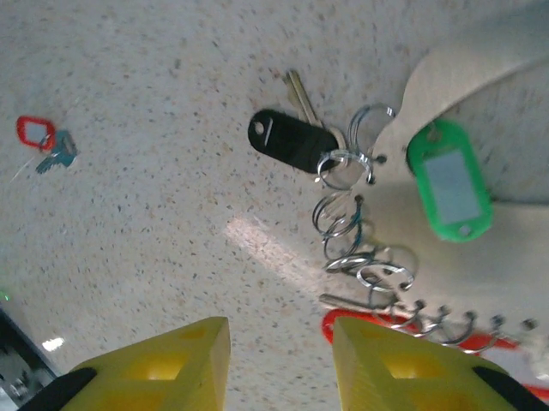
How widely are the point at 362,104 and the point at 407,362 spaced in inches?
4.31

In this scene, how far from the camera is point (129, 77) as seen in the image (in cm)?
20.3

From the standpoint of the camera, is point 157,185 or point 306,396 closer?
point 306,396

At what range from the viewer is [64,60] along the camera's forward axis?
226 mm

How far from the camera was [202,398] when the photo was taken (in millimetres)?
64

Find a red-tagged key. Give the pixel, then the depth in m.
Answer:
(39,137), 0.252 m

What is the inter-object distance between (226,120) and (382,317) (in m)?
0.127

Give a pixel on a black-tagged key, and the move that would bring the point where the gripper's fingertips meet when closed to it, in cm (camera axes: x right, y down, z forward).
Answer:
(287, 141), offset (0.4, -6.7, 7.0)

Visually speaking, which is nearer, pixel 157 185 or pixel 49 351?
pixel 157 185

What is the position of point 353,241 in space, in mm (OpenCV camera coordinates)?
(37, 15, 160)

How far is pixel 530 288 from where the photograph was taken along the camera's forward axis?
13.1 centimetres

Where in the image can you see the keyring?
(345, 163)

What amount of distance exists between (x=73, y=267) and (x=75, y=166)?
0.083 m

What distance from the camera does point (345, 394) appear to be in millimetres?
77

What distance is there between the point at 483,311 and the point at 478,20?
4.55 inches

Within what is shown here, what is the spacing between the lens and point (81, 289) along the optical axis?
26.6 centimetres

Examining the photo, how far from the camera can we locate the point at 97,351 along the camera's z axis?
0.273 meters

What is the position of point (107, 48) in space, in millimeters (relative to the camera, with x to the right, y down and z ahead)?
(-104, -100, 206)

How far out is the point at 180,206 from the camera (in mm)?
204

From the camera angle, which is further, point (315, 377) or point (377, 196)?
point (315, 377)
